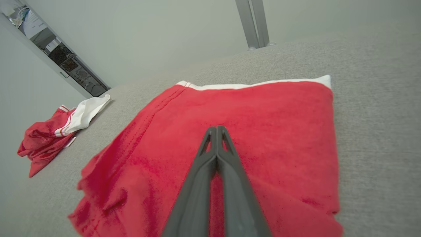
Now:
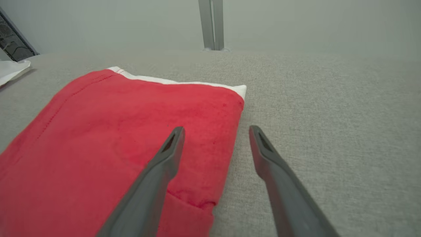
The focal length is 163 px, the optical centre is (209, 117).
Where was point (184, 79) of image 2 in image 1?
[245, 83]
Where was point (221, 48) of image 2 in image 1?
[267, 44]
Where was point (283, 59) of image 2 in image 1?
[355, 35]
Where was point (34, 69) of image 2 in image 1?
[113, 101]
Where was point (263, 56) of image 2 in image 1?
[328, 38]
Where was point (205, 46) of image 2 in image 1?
[249, 46]
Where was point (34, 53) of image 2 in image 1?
[106, 88]
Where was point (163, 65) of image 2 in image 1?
[219, 73]
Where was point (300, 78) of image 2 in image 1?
[387, 53]
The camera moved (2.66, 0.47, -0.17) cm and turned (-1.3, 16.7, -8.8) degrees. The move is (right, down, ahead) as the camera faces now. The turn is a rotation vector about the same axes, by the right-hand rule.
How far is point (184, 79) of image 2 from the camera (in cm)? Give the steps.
Same point in image 1: (245, 83)
Lens distortion: small
With the camera's turn undone = (245, 83) rotated by (1.3, -16.7, 8.8) degrees = (202, 82)
Shift in x = 202 - 184 = 18 px
Pixels from centre = 202 - 209 = -7 px
Depth = (focal length * move right - pixels from centre * move ahead) / shift = (163 * 2.66 - (-7) * (-0.17)) / 18 = (433.58 - 1.19) / 18 = 432.39 / 18 = 24.0 cm
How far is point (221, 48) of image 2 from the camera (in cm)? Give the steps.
Same point in image 1: (267, 44)
Lens distortion: small
With the camera's turn undone = (267, 44) rotated by (1.3, -16.7, 8.8) degrees = (228, 50)
Shift in x = 228 - 221 = 7 px, too small to triangulate
Estimated depth ~ 60.9 cm
